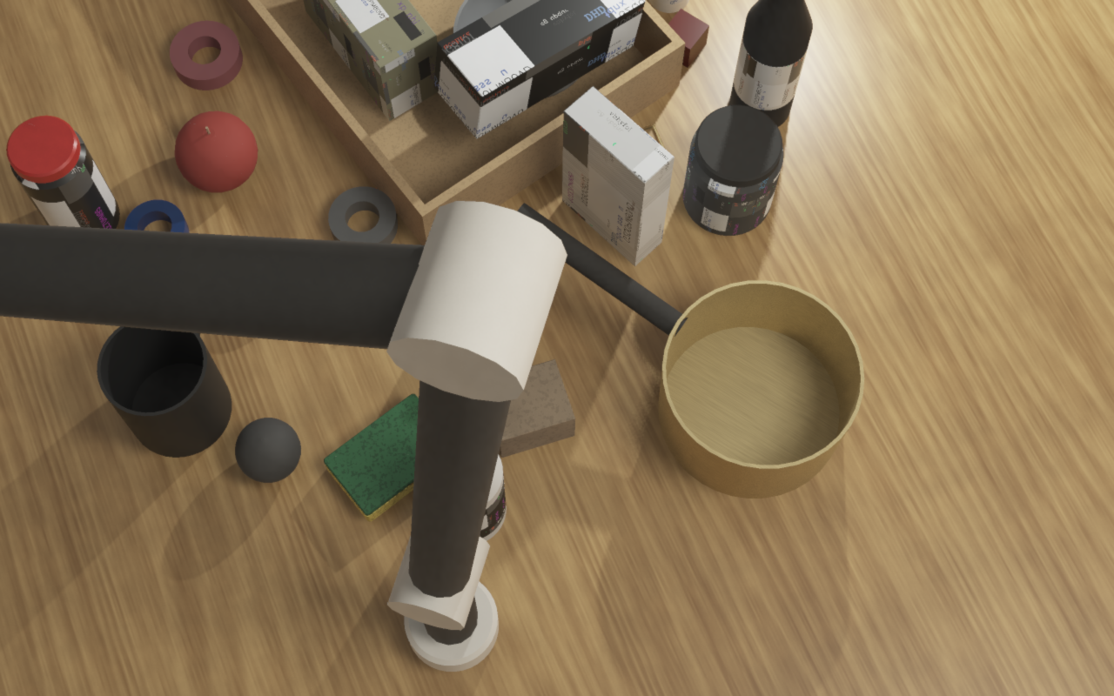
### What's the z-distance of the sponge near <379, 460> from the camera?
Around 4.5ft.

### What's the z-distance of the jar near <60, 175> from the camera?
Around 4.4ft.

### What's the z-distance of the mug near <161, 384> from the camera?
Around 4.7ft.

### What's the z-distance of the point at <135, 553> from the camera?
Around 4.5ft.

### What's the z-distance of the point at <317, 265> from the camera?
Around 2.2ft.

